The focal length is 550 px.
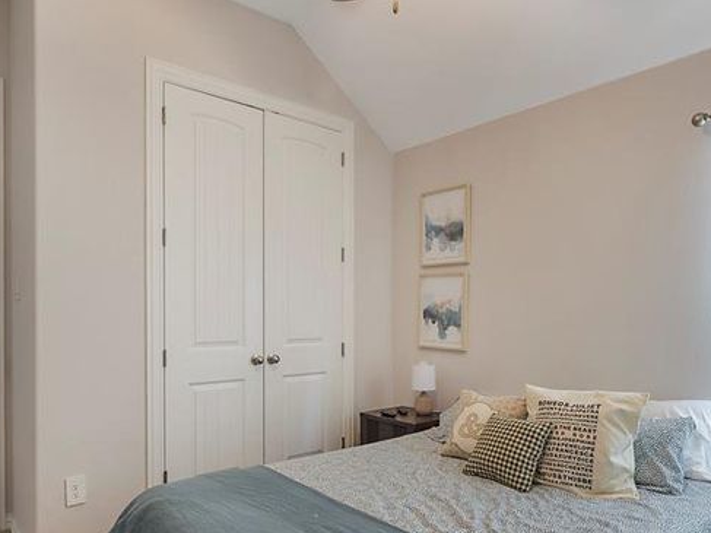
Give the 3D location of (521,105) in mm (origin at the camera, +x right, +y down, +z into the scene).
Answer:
(961, -912, 3290)

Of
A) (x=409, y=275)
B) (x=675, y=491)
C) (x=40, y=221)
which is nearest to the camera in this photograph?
(x=675, y=491)

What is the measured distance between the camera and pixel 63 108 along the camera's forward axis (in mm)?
2637

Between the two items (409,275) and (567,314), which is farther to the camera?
(409,275)

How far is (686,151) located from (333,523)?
7.62ft

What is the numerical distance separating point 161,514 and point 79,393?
1.05 m

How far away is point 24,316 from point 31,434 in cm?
58

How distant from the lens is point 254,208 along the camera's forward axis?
3.30 m

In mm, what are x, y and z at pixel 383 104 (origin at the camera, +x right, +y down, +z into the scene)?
(184, -1072, 3812)

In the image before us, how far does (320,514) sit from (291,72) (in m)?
2.76

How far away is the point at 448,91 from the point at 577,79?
0.76 meters

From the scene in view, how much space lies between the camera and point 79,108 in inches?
106

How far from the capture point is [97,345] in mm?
2634

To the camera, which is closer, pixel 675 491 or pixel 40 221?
pixel 675 491

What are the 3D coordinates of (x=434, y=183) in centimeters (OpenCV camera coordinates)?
(54, -55, 382)

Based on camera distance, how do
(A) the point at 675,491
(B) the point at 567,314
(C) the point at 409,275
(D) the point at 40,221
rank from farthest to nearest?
(C) the point at 409,275
(B) the point at 567,314
(D) the point at 40,221
(A) the point at 675,491

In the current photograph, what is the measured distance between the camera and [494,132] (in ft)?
11.4

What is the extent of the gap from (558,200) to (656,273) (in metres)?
0.66

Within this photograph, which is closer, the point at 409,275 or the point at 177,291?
the point at 177,291

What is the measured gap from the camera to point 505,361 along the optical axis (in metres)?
3.27

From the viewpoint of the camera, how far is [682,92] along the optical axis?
270cm

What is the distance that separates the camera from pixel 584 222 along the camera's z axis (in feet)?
9.75

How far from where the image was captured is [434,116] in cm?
369
